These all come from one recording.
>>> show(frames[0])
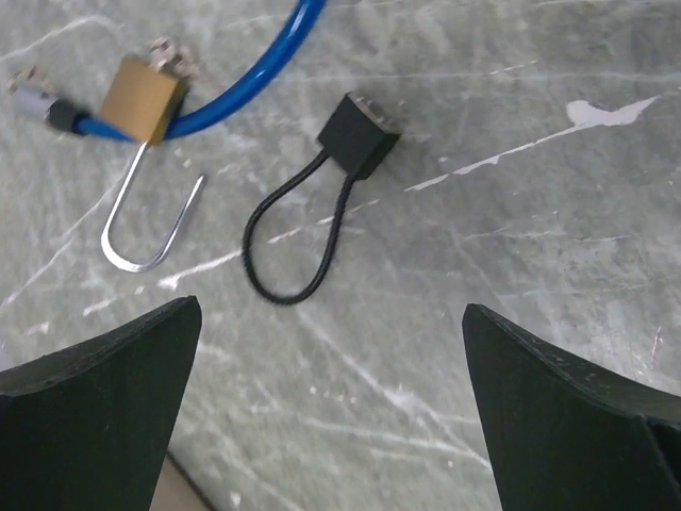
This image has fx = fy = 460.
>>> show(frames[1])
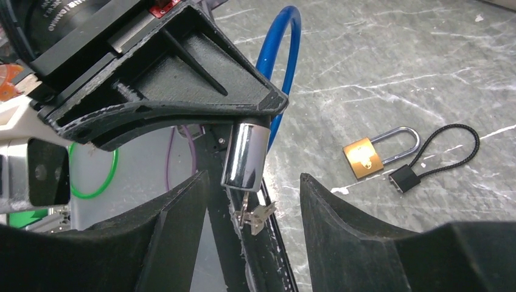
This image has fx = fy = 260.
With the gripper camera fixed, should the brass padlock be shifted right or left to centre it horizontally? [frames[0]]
right
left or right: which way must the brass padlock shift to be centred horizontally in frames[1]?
left
